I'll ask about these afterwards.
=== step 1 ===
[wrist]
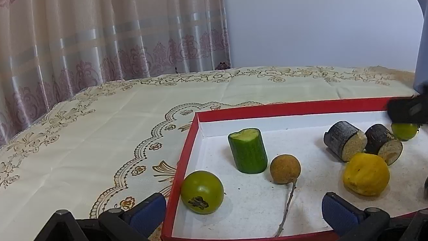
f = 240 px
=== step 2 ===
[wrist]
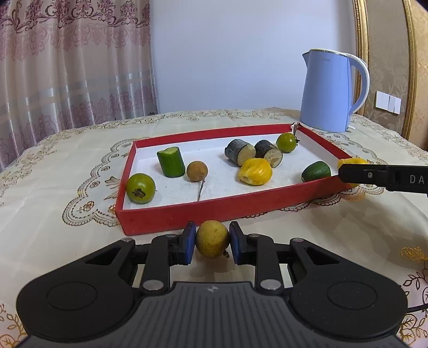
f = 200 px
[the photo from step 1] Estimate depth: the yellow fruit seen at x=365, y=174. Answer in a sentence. The camera's distance to the yellow fruit seen at x=365, y=174 comes out to 188 mm.
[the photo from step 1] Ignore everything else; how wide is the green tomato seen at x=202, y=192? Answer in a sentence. The green tomato seen at x=202, y=192 measures 35 mm across.
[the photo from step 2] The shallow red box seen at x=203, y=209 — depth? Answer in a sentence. From where the picture was taken, the shallow red box seen at x=203, y=209 is about 183 mm away.
